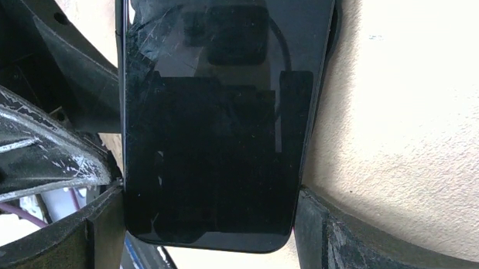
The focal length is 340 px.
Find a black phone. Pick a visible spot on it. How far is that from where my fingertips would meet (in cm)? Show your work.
Where the fingertips would meet: at (210, 192), depth ≈ 15.0 cm
Black phone: at (223, 32), depth ≈ 11.6 cm
Forward = object depth − fingertip depth = 11.6 − 15.0 = -3.4 cm
Right of the fingertips ≈ 0.5 cm
Down from the fingertips ≈ -5.9 cm
Distance = √(forward² + right² + down²) = √((-3.4)² + 0.5² + (-5.9)²) = 6.8 cm
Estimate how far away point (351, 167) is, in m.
0.131
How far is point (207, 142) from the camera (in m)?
0.129
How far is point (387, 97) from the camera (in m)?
0.114
